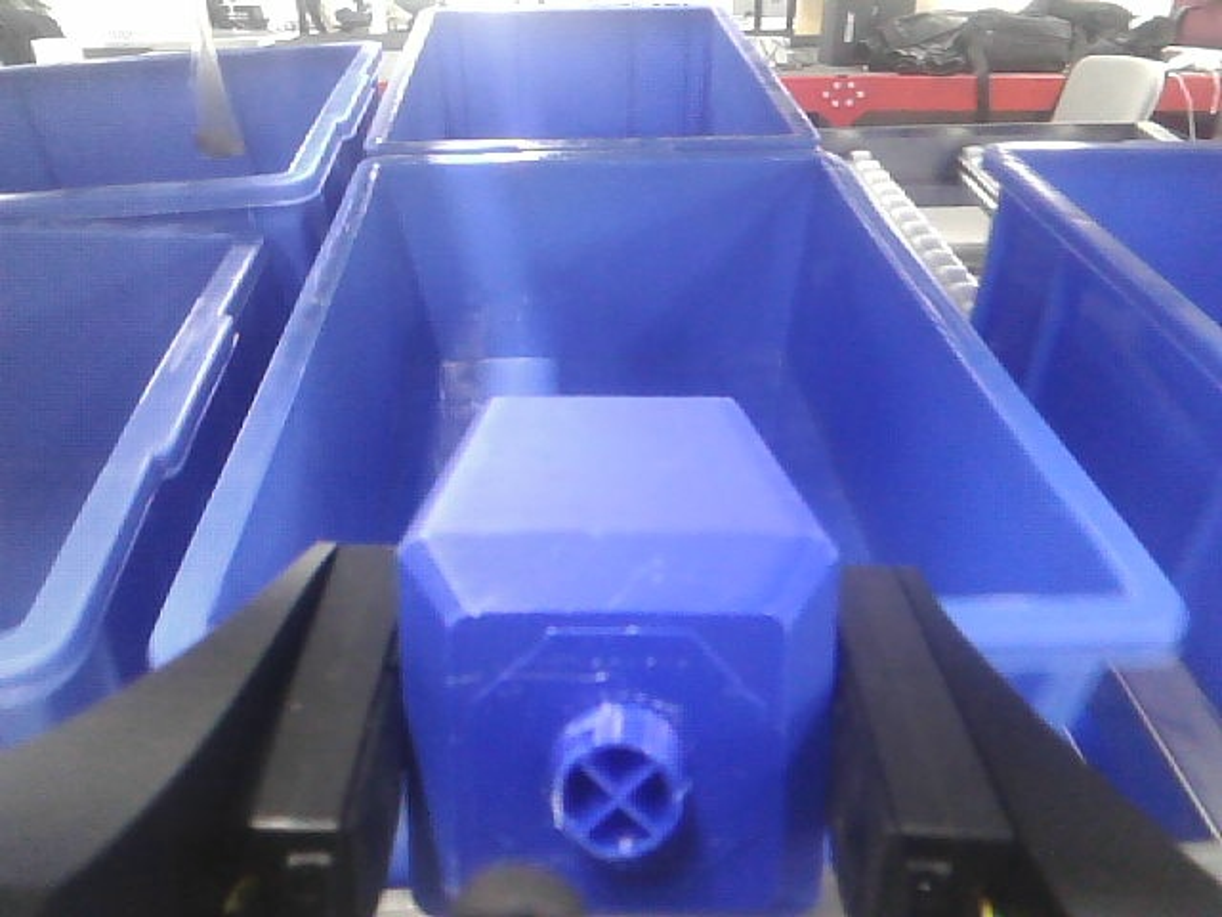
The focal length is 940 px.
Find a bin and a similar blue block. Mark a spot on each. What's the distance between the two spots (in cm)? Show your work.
Bin: at (527, 77), depth ≈ 107.8 cm
Similar blue block: at (1100, 291), depth ≈ 56.4 cm
Offset in the image plane ≈ 48.6 cm
Depth offset = 107.8 − 56.4 = 51.4 cm
Total distance = √(offset in the image plane² + depth offset²) = √(48.6² + 51.4²) = 70.7 cm
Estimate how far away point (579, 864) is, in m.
0.088
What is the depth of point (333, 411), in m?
0.493
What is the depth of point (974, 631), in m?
0.320
